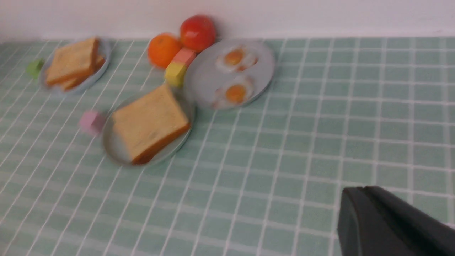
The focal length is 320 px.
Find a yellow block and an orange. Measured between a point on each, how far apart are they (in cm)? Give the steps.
Yellow block: pixel (176, 70), depth ≈ 65.6 cm
Orange: pixel (165, 46), depth ≈ 67.3 cm
Offset in the image plane ≈ 5.9 cm
Depth offset = 67.3 - 65.6 = 1.7 cm
Straight-line distance = √(offset in the image plane² + depth offset²) = √(5.9² + 1.7²) = 6.1 cm
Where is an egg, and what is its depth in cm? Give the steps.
Position in the image: (237, 59)
Edge pixels: (218, 69), (250, 52)
Span in pixels = √((250 - 218)² + (69 - 52)²) = 36 px
True span ≈ 7.7 cm
Depth = focal length × true span / span in pixels = 320 × 7.7 / 36 = 68.4 cm
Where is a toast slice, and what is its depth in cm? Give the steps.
Position in the image: (152, 123)
Edge pixels: (123, 141), (181, 108)
Span in pixels = √((181 - 123)² + (141 - 108)²) = 67 px
True span ≈ 12.5 cm
Depth = focal length × true span / span in pixels = 320 × 12.5 / 67 = 59.7 cm
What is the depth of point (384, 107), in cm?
53.0
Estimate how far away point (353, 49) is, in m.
0.615
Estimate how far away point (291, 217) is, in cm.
47.2
